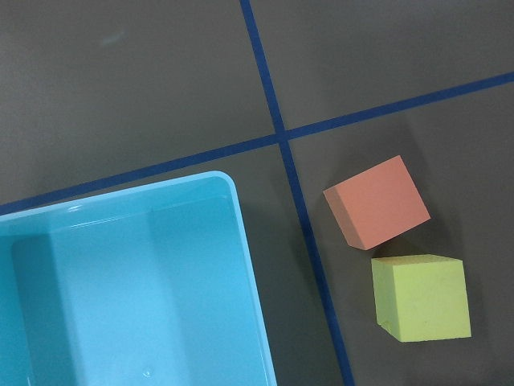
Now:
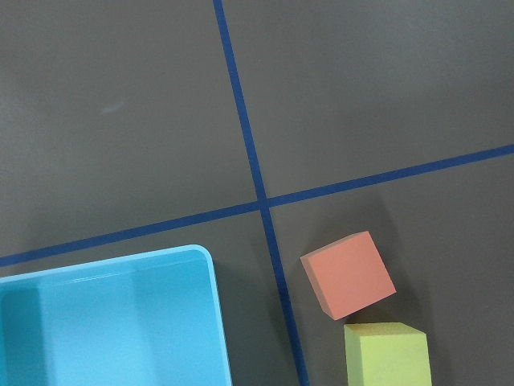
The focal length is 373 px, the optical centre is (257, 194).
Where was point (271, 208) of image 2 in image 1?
[290, 141]
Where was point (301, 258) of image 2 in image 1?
[324, 192]
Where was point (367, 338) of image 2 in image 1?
[400, 267]
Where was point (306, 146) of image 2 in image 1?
[326, 72]
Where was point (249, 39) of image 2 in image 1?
out of view
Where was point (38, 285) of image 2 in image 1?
[49, 230]
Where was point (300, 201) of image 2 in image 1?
[321, 132]
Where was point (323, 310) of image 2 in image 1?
[349, 243]
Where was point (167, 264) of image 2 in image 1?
[183, 204]
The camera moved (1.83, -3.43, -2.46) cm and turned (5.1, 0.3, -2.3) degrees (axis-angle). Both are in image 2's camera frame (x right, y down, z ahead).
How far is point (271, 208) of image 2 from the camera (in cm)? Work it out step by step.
Match in image 1: (290, 141)
Lens distortion: small
Without the rotation = (290, 141) rotated by (-5.1, -0.3, 2.3) degrees = (289, 176)
Shift in y = 176 - 208 = -32 px
Pixels from centre = 176 - 194 = -18 px
Depth = (focal length × move down - pixels from centre × move ahead) / shift = (373 × (-3.43) - (-18) × (-2.46)) / (-32) = (-1279.39 - 44.28) / (-32) = -1323.67 / (-32) = 41.4 cm
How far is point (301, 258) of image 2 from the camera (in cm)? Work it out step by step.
Match in image 1: (324, 192)
Lens distortion: small
Without the rotation = (324, 192) rotated by (-5.1, -0.3, 2.3) degrees = (322, 228)
Shift in y = 228 - 258 = -30 px
Pixels from centre = 228 - 194 = 34 px
Depth = (focal length × move down - pixels from centre × move ahead) / shift = (373 × (-3.43) - 34 × (-2.46)) / (-30) = (-1279.39 - (-83.64)) / (-30) = -1195.75 / (-30) = 39.9 cm
